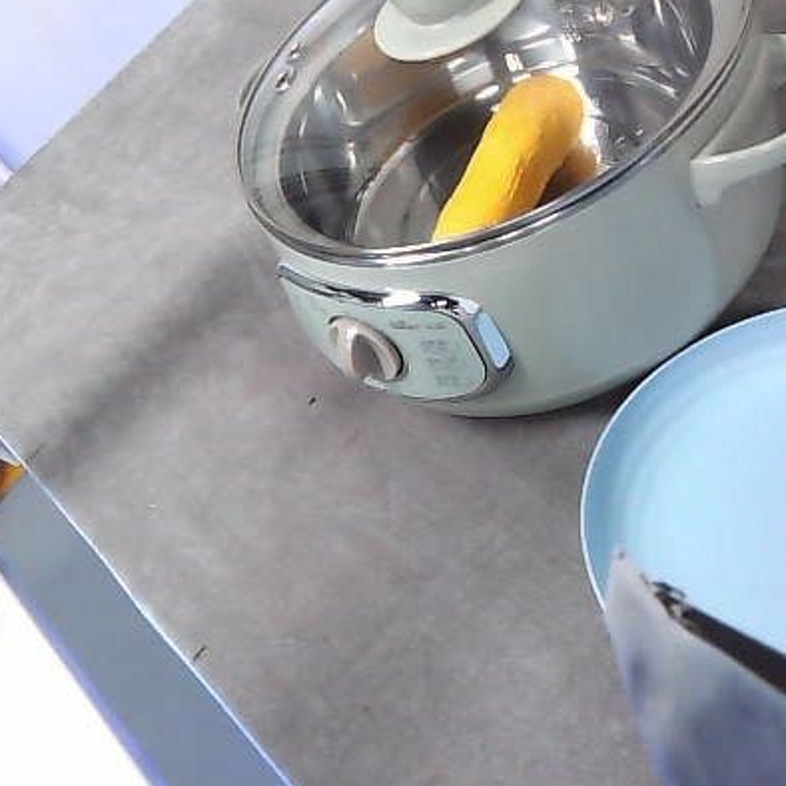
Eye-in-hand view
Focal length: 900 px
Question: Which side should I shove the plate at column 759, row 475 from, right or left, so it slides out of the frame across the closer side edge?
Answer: left

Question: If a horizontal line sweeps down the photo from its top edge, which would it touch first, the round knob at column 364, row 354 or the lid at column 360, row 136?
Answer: the lid

